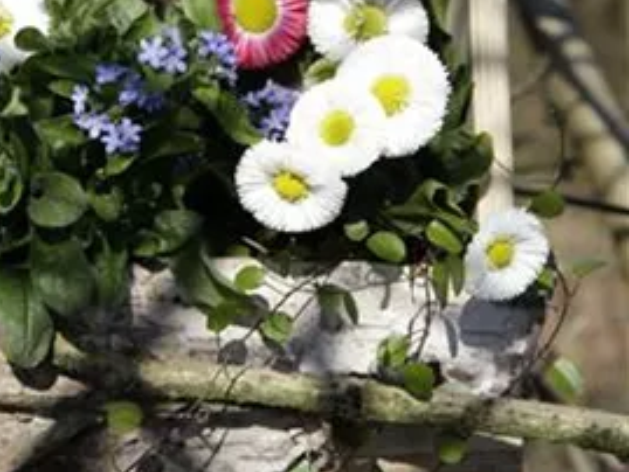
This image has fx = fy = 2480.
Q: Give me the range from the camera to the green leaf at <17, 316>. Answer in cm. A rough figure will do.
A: about 85 cm
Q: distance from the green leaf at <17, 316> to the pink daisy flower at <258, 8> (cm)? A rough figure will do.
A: about 15 cm
